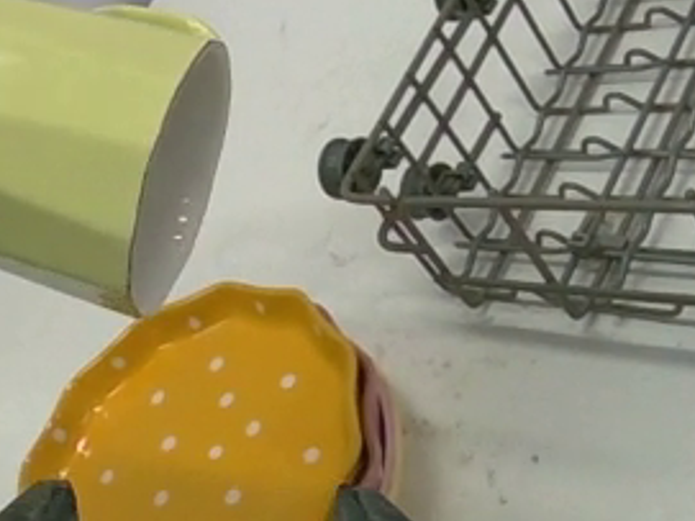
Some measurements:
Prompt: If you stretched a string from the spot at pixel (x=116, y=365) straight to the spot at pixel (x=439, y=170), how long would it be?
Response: 193 millimeters

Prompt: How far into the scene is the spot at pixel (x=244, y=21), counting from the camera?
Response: 861 millimeters

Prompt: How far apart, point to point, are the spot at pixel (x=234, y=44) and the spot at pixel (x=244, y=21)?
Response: 23 millimeters

